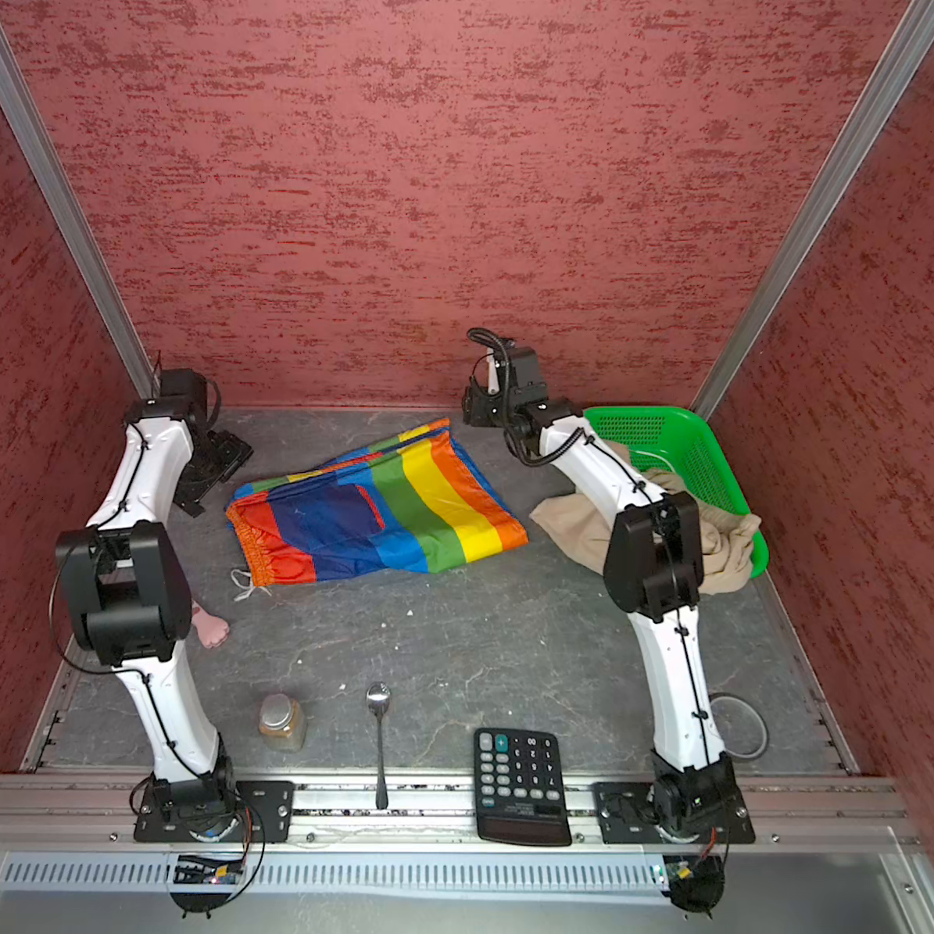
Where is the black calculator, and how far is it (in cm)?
(521, 789), 75.5 cm
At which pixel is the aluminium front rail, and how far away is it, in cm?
(45, 814), 76.2 cm
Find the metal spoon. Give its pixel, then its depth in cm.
(380, 696), 84.4 cm
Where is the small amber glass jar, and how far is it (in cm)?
(283, 722), 72.3 cm
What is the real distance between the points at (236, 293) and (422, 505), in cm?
52.1
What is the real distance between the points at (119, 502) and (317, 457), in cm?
61.8
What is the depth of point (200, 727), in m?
0.64
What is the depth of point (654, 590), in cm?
62.0
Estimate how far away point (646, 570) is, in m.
0.62
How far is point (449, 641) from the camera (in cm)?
91.3
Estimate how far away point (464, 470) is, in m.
1.12
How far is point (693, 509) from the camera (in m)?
0.62
